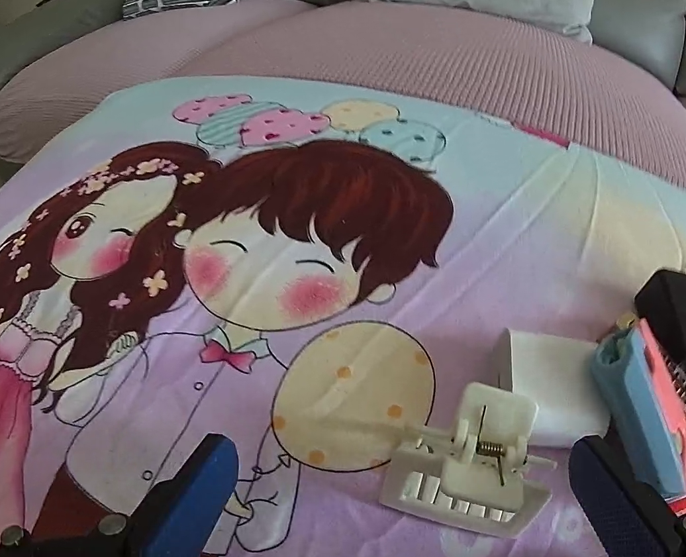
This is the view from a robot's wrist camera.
Please report the distance between the lens and the surface at (79, 471). Roughly is fine.
~5 inches
What's the depth to the surface at (268, 162)? Roughly is fine.
~10 inches
which one is more distant the surface at (268, 448) or the surface at (144, 148)
the surface at (144, 148)
Roughly how far is the surface at (647, 432) from the surface at (268, 162) in the actual scene? Roughly is fine.
~9 inches
Estimate how far from the lens the surface at (647, 432) is. Roughly is fine.
~4 inches
